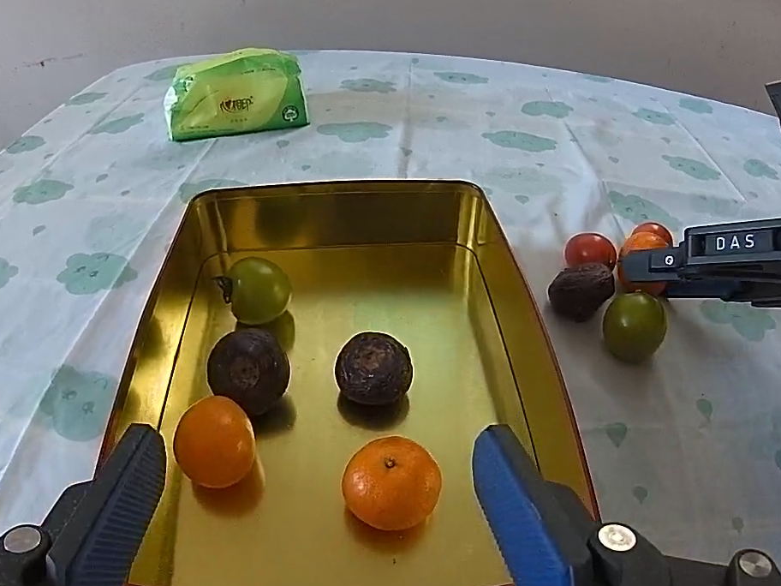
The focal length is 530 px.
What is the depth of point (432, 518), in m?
0.203
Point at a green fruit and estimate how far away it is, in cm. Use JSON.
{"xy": [634, 320], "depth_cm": 24.5}
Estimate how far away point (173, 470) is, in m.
0.225
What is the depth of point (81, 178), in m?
0.452
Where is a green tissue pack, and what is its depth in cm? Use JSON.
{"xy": [248, 89], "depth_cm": 47.0}
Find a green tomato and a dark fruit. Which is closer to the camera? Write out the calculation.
Green tomato: pixel (259, 282), depth ≈ 27.9 cm
Dark fruit: pixel (372, 371), depth ≈ 23.9 cm
Comparison: 23.9 < 27.9
Answer: dark fruit
